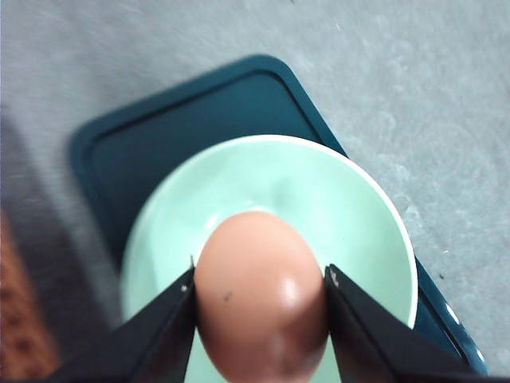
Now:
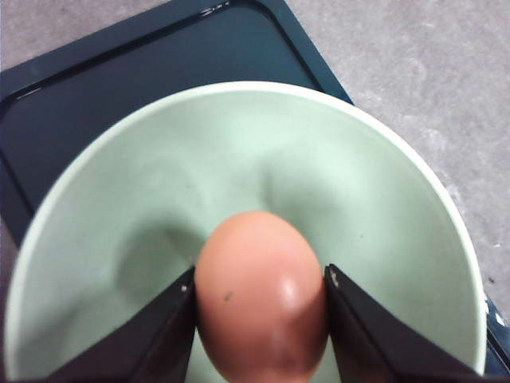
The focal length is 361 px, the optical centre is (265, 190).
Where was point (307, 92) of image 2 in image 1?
[305, 142]
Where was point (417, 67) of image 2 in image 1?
[388, 119]
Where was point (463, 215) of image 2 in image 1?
[420, 228]
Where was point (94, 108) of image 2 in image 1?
[157, 146]
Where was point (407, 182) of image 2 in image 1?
[369, 200]
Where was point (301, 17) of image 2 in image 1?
[304, 82]
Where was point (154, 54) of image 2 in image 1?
[199, 108]
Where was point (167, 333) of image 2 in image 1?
on the gripper
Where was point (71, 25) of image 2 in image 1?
[140, 85]
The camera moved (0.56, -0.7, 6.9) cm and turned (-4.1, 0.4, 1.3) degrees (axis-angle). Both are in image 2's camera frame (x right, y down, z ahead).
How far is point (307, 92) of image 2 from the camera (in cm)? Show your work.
Same point in image 1: (305, 142)
Lens distortion: small
Corrected for the turn = (305, 142) rotated by (4.1, -0.4, -1.3) degrees = (302, 115)
Parallax in y = 115 - 92 = 23 px
Pixels from centre = 115 - 190 = -75 px
Depth = (focal length · move down - pixels from centre · move ahead) / parallax = (361 · (-0.7) - (-75) · 6.9) / 23 = (-252.7 - (-517.5)) / 23 = 264.8 / 23 = 11.5 cm
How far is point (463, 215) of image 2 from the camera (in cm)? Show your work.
Same point in image 1: (420, 228)
Lens distortion: small
Corrected for the turn = (420, 228) rotated by (4.1, -0.4, -1.3) degrees = (417, 198)
Parallax in x = 417 - 463 = -46 px
Pixels from centre = 417 - 265 = 152 px
Depth = (focal length · move right - pixels from centre · move ahead) / parallax = (361 · 0.56 - 152 · 6.9) / (-46) = (202.16 - 1048.8) / (-46) = -846.64 / (-46) = 18.4 cm
